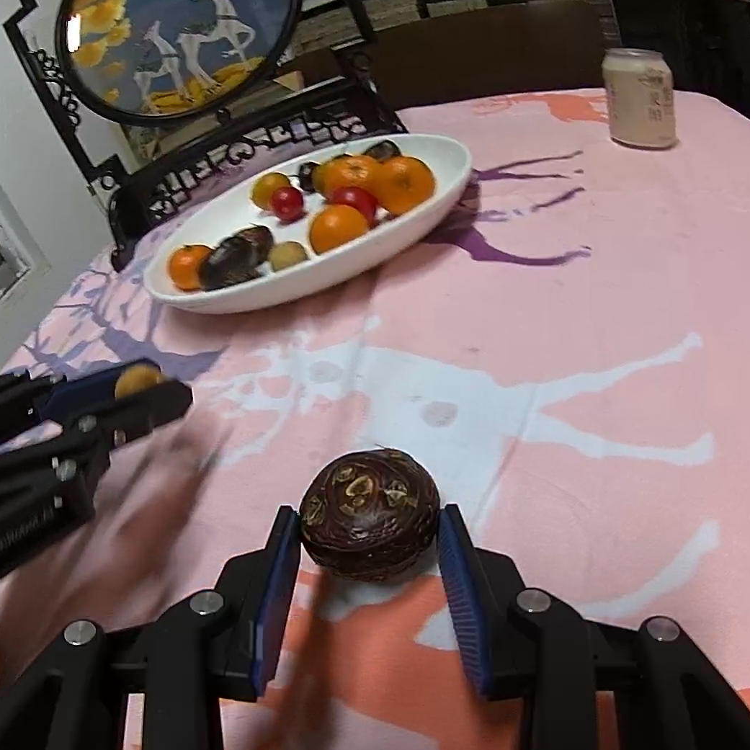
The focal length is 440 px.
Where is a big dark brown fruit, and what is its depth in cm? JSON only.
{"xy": [369, 525], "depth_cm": 11.2}
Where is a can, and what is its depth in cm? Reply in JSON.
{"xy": [640, 99], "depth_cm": 24.9}
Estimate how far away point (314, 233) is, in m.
0.243
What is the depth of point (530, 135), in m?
0.349
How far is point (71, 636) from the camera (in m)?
0.061
